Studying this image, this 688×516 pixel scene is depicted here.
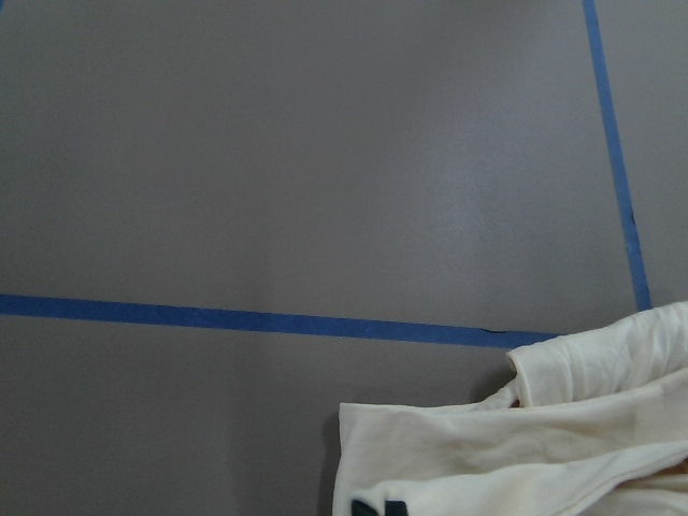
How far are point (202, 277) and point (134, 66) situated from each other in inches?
5.47

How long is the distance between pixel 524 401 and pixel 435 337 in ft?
0.18

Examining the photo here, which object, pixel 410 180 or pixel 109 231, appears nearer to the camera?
pixel 109 231

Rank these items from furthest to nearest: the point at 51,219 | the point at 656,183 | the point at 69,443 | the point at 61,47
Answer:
1. the point at 656,183
2. the point at 61,47
3. the point at 51,219
4. the point at 69,443

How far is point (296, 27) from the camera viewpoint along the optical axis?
1.062 feet

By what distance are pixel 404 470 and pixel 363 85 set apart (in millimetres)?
226

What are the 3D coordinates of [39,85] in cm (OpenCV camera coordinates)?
(-17.4, -10.0, 28.4)

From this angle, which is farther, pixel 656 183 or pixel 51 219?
pixel 656 183

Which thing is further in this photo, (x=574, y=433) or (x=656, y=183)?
(x=656, y=183)

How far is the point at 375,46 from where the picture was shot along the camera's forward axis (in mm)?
328

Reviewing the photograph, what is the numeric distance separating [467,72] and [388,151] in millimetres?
85

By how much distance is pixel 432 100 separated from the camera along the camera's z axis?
321 mm

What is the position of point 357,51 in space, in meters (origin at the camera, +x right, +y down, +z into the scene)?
(0.008, -0.136, 0.325)

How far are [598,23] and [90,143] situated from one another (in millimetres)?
356

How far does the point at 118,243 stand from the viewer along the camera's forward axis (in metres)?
0.26

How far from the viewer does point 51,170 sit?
0.881 ft

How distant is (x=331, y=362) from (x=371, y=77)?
0.597 ft

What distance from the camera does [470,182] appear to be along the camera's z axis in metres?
0.31

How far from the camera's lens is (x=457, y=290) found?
0.28m

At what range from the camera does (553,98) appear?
33.7 centimetres

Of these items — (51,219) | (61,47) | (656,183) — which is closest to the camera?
(51,219)

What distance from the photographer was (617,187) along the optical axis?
32.1cm

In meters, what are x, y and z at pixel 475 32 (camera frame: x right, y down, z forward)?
(0.090, -0.158, 0.345)
